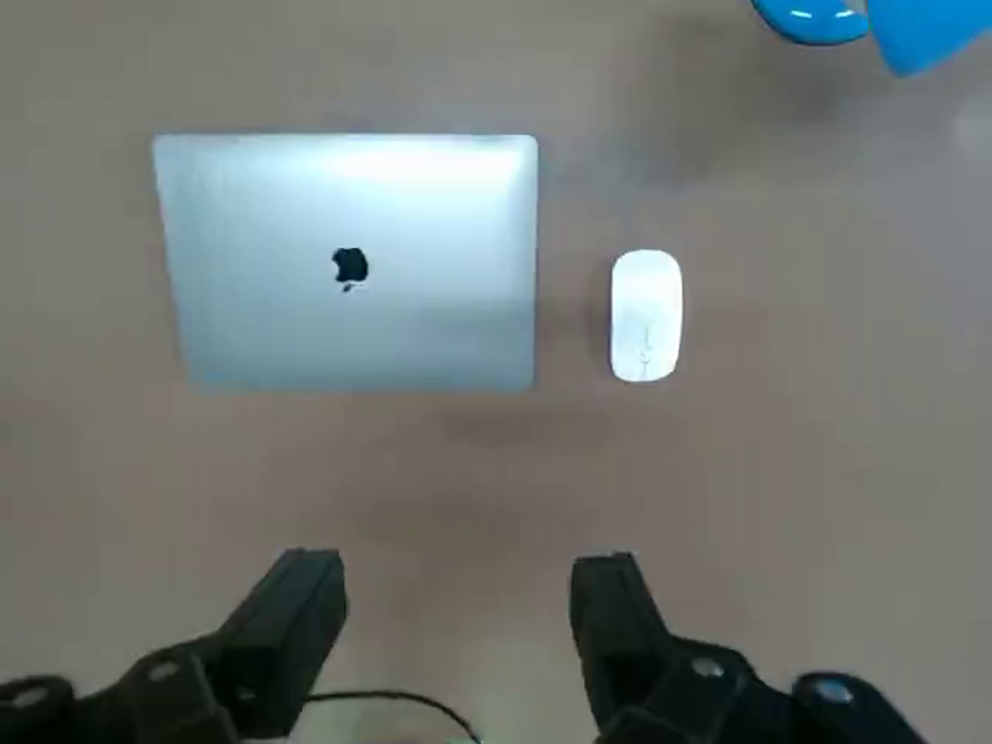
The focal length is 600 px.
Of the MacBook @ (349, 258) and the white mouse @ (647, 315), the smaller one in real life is the white mouse.
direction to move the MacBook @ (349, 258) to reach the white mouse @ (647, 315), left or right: right
